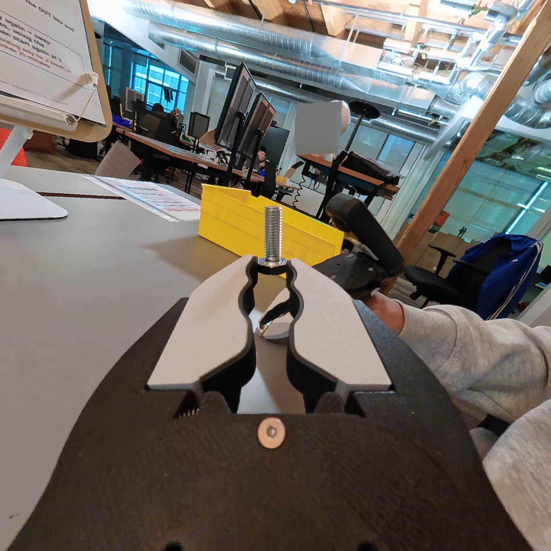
> does pixel x=232, y=212 sit closer to the lens than pixel x=425, y=358 does
Write 1 for yes and 0 for no.
0
> What's the distance to pixel x=181, y=252 from the camera position?
39.8 cm
> Of the two, pixel x=91, y=298 and pixel x=388, y=39, which is closest to the camera?
pixel x=91, y=298
> Quick one: depth of pixel x=451, y=99?
348.3 cm
> depth of pixel x=404, y=280
382.4 cm
